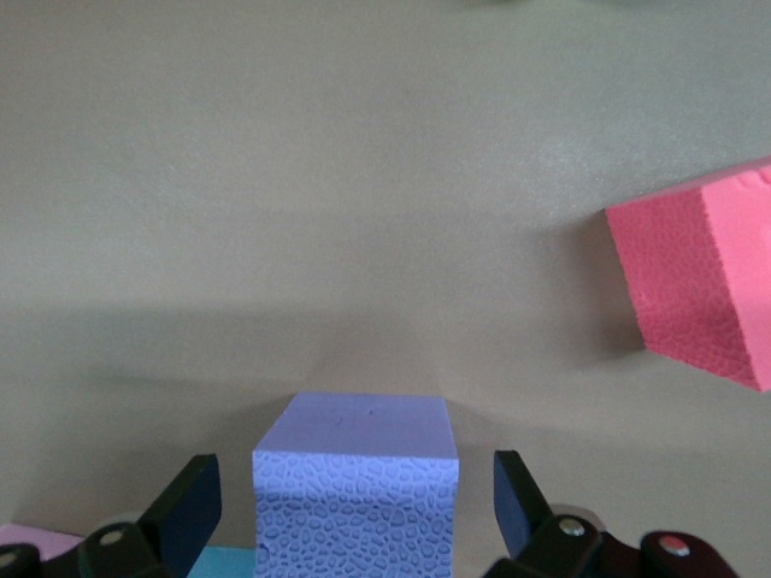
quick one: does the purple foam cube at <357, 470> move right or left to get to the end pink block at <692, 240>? Right
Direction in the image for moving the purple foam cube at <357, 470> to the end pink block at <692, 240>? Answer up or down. Up
